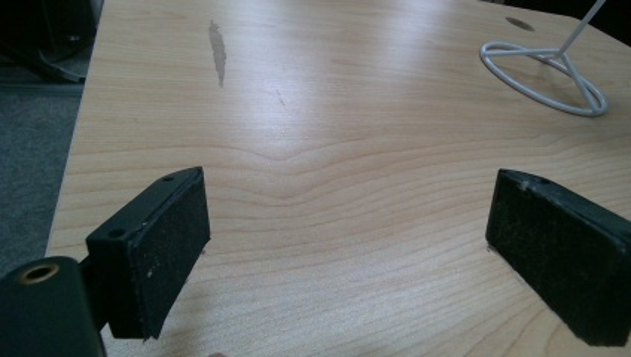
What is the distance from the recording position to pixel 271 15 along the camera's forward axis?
28.9 cm

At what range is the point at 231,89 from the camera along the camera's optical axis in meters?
0.20

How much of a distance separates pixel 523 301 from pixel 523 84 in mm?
270

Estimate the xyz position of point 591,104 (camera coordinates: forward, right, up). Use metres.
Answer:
(0.320, 0.276, 0.074)

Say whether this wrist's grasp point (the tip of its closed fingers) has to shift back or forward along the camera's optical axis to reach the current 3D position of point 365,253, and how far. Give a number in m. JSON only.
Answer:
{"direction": "forward", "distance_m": 0.027}

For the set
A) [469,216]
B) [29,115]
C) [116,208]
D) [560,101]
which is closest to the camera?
[116,208]

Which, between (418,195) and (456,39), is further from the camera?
(456,39)

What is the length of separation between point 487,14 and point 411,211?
472mm

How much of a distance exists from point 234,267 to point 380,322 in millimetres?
59

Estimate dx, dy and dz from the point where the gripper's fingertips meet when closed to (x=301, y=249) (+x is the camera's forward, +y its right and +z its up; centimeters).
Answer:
(2.1, -1.6, -2.2)

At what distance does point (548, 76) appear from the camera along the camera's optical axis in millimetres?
368

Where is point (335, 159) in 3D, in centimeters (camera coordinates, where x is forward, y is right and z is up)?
(17.8, 1.1, 1.0)

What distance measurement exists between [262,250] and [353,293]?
0.131ft

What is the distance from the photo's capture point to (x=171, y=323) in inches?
4.13

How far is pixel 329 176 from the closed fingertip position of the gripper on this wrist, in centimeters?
5.6

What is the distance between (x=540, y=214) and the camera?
66 millimetres

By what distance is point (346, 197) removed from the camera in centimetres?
16.1

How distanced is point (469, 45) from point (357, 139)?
0.867 feet

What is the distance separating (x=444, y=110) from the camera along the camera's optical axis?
247 mm

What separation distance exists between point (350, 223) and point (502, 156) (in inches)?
5.45

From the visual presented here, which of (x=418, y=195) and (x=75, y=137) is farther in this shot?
(x=418, y=195)

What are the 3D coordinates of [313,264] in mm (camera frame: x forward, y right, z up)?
(131, -1, -35)

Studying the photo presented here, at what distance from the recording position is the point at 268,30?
26.8cm

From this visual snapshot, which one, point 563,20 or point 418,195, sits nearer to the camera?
point 418,195

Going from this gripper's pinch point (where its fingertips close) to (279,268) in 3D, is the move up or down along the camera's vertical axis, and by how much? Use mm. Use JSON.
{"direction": "down", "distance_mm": 28}

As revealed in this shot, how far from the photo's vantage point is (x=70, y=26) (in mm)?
1173

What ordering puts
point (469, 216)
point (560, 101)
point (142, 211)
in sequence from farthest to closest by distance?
1. point (560, 101)
2. point (469, 216)
3. point (142, 211)
